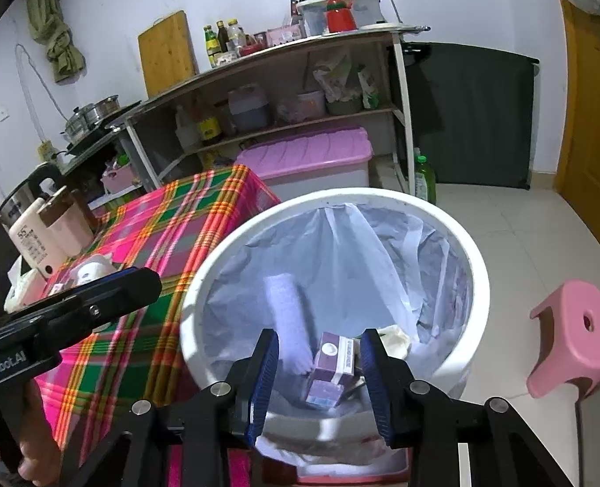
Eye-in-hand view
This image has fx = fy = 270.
Is point (223, 392) more remote from the camera than point (157, 69)?
(A) No (B) Yes
-> A
Is point (283, 477) more remote from the camera than point (520, 295)?
(A) Yes (B) No
-> B
Is point (543, 292) more remote from the camera than point (222, 114)?
(A) Yes (B) No
-> B
How far off is point (380, 266) from whoever took this picture?
(A) 29 cm (B) 44 cm
-> A
Roughly how far is point (520, 295) from point (543, 292) in the actual scene?
(A) 10 cm (B) 6 cm
-> A
Distance from point (157, 69) to point (380, 266)?
(A) 142 cm (B) 70 cm
-> A
What distance is there between point (222, 114) and point (283, 477)?
(A) 130 cm (B) 86 cm
-> A
